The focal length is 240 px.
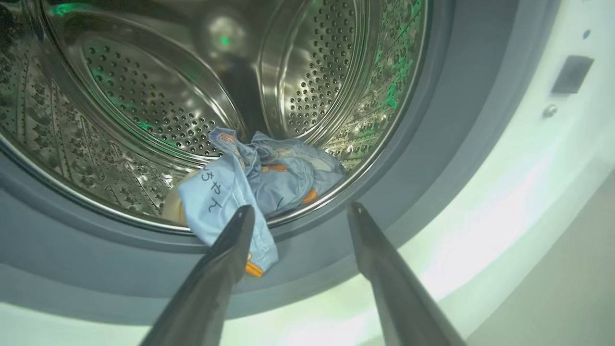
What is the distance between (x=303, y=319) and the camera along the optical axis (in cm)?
17.2

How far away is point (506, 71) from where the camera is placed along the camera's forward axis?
110mm

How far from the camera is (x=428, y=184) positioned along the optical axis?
0.500 ft

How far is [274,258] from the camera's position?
177 millimetres

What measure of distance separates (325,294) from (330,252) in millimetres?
29

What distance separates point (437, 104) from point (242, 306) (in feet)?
0.629

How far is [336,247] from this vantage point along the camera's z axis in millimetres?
184

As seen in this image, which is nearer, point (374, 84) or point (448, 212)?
point (448, 212)

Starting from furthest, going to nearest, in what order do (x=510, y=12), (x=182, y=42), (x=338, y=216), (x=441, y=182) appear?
1. (x=182, y=42)
2. (x=338, y=216)
3. (x=441, y=182)
4. (x=510, y=12)

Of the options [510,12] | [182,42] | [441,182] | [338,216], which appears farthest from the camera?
[182,42]

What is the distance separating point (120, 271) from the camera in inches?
5.92

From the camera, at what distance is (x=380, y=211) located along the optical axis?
18.2cm

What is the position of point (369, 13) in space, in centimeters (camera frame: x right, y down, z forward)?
(10.6, -25.3, 38.6)

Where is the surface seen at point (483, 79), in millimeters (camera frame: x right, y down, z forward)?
(94, -46, 121)

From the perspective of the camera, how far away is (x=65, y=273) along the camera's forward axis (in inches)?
4.99

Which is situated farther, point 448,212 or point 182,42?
point 182,42

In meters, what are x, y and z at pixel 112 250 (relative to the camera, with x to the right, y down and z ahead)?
(-0.134, 0.059, 0.160)

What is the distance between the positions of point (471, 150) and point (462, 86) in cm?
3.8

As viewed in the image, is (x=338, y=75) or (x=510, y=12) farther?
(x=338, y=75)

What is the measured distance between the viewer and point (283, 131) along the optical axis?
0.471 metres

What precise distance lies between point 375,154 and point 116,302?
0.712 feet

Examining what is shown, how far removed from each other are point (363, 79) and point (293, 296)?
383 millimetres
